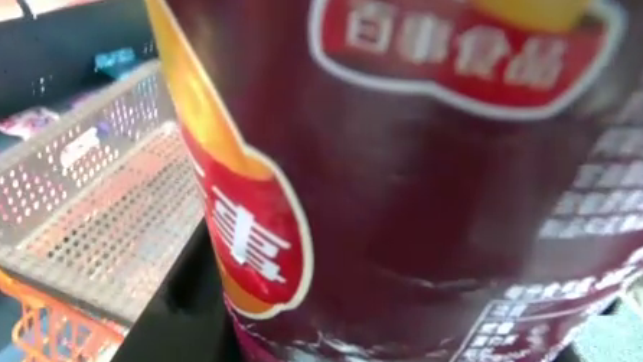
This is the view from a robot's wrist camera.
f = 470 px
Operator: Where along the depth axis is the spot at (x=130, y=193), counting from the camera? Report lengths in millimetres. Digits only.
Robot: 557
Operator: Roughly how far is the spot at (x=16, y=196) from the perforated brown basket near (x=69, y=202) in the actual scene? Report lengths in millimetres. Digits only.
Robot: 57
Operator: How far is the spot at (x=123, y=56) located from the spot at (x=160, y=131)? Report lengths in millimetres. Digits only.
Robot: 518
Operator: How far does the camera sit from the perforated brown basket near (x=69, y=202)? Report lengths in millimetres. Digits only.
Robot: 495
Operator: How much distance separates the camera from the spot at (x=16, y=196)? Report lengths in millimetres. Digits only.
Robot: 443
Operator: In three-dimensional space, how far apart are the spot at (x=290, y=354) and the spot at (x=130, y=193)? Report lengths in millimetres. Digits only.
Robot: 532
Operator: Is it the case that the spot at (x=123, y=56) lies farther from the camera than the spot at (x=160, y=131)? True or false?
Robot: True.
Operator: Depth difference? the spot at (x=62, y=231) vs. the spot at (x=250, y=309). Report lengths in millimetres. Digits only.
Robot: 412
